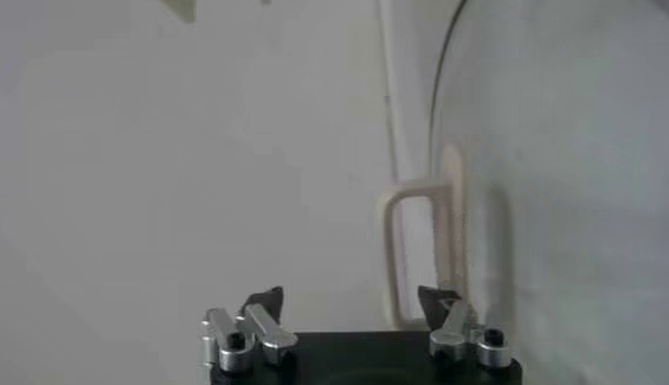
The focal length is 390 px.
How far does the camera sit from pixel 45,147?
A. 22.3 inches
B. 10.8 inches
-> A
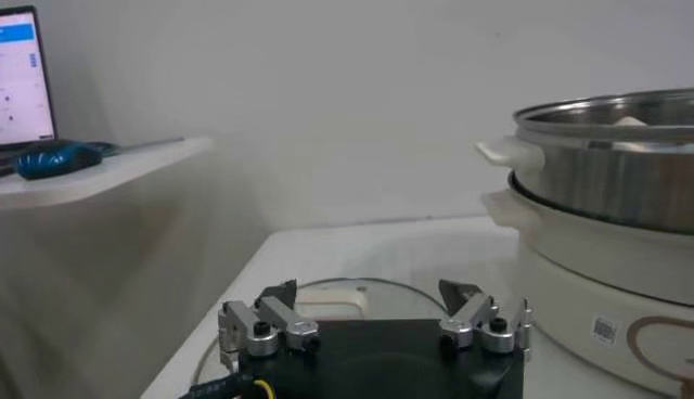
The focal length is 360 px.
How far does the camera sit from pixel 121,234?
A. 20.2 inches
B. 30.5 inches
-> B
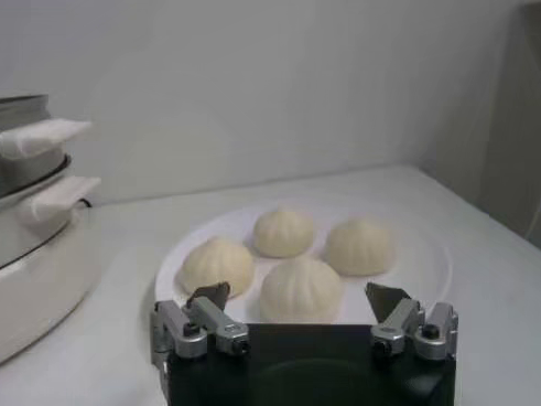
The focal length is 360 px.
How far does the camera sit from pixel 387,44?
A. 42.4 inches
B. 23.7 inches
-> B
